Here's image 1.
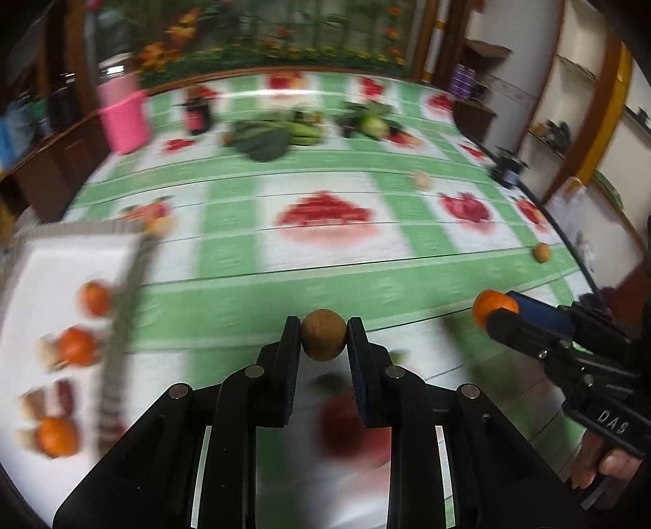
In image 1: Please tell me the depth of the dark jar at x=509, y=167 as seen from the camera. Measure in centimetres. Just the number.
33.4
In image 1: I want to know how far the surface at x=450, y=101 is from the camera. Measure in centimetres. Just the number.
49.1
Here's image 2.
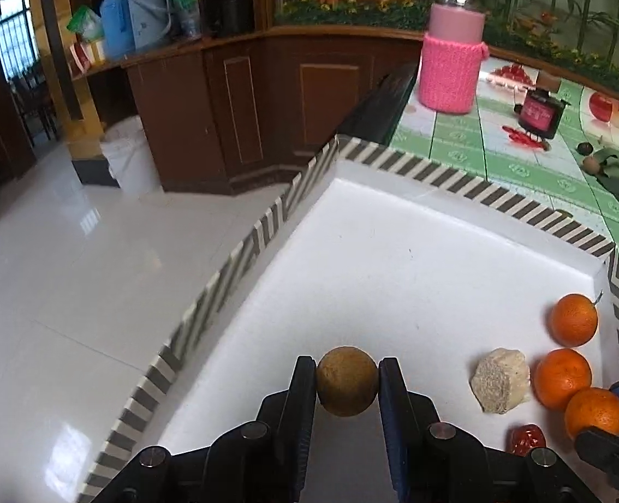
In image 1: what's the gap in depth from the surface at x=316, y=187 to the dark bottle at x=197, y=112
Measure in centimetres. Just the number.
4.7
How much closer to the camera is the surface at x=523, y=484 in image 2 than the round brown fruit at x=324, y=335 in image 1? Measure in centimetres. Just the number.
6.0
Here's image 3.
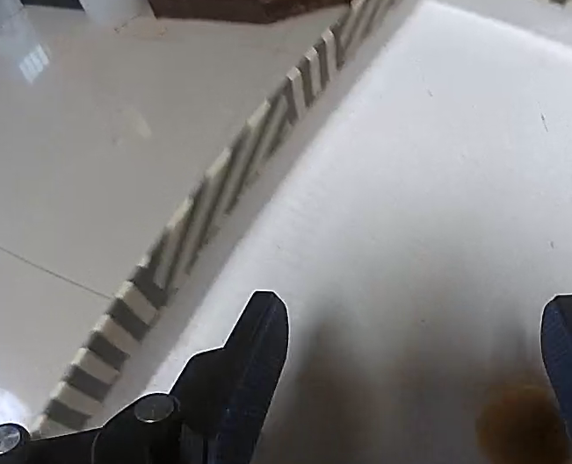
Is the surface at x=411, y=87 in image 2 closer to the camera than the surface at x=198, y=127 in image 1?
no
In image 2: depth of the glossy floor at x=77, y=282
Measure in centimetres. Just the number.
126.9
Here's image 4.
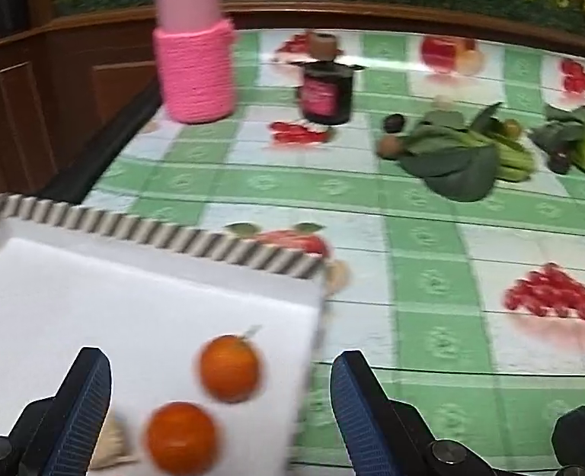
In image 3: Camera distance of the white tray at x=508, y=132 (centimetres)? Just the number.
18.3
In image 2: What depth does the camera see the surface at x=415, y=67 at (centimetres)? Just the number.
51.7
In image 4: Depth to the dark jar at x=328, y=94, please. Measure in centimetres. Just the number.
46.3
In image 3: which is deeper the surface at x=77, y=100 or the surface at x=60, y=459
surface at x=77, y=100
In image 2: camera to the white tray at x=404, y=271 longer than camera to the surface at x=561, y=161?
no
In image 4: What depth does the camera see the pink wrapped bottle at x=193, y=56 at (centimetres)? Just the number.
43.1
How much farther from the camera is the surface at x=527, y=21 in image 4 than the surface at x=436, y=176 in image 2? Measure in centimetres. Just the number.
98.1
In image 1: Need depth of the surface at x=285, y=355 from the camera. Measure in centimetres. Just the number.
9.0
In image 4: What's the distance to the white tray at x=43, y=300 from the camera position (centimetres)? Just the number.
25.2
